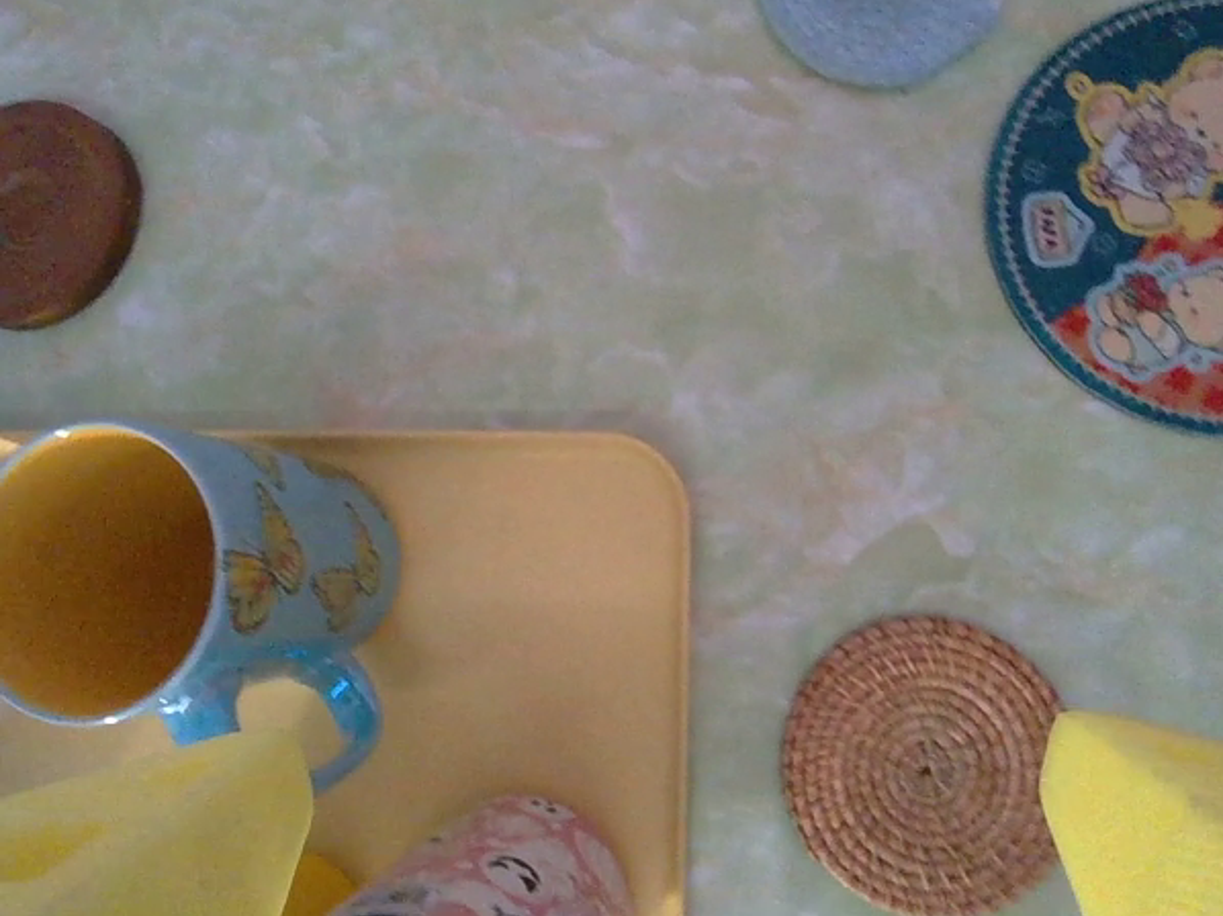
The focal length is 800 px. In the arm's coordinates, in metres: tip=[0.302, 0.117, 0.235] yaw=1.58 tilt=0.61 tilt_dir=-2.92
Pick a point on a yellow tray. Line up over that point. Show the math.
Yellow tray: pixel (524, 661)
Going straight down, the gripper lands at: (754, 632)
Offset right in the picture ~ -0.091 m
Offset up in the picture ~ -0.010 m
Picture right, in the arm's axes = (cos(yaw), sin(yaw)) = (cos(1.58), sin(1.58)) = (-0.009, 1.000)
Picture up, in the arm's axes = (-sin(yaw), cos(yaw)) = (-1.000, -0.009)
Move = offset right * picture right + offset up * picture up = -0.091 * (-0.009, 1.000) + (-0.010) * (-1.000, -0.009) = (0.011, -0.091) m
Goal = tip + move = (0.302, 0.117) + (0.011, -0.091) = (0.313, 0.026) m
Length of the move = sqrt(0.011**2 + (-0.091)**2) = 0.092 m
Lined up before moving (within 0.02 m)? 0.092 >= 0.02, so no
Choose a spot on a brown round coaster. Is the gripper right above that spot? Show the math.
Brown round coaster: pixel (70, 180)
Going straight down, the gripper lands at: (754, 632)
Offset right in the picture ~ -0.307 m
Offset up in the picture ~ 0.209 m
Picture right, in the arm's axes = (cos(yaw), sin(yaw)) = (cos(1.58), sin(1.58)) = (-0.009, 1.000)
Picture up, in the arm's axes = (-sin(yaw), cos(yaw)) = (-1.000, -0.009)
Move = offset right * picture right + offset up * picture up = -0.307 * (-0.009, 1.000) + 0.209 * (-1.000, -0.009) = (-0.206, -0.309) m
Goal = tip + move = (0.302, 0.117) + (-0.206, -0.309) = (0.096, -0.192) m
Length of the move = sqrt((-0.206)**2 + (-0.309)**2) = 0.371 m
Lined up (within 0.02 m)? 0.371 >= 0.02, so no
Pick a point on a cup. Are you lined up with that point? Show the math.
Cup: pixel (185, 567)
Going straight down, the gripper lands at: (754, 632)
Offset right in the picture ~ -0.222 m
Offset up in the picture ~ 0.029 m
Picture right, in the arm's axes = (cos(yaw), sin(yaw)) = (cos(1.58), sin(1.58)) = (-0.009, 1.000)
Picture up, in the arm's axes = (-sin(yaw), cos(yaw)) = (-1.000, -0.009)
Move = offset right * picture right + offset up * picture up = -0.222 * (-0.009, 1.000) + 0.029 * (-1.000, -0.009) = (-0.027, -0.222) m
Goal = tip + move = (0.302, 0.117) + (-0.027, -0.222) = (0.275, -0.105) m
Length of the move = sqrt((-0.027)**2 + (-0.222)**2) = 0.224 m
Lined up (within 0.02 m)? 0.224 >= 0.02, so no
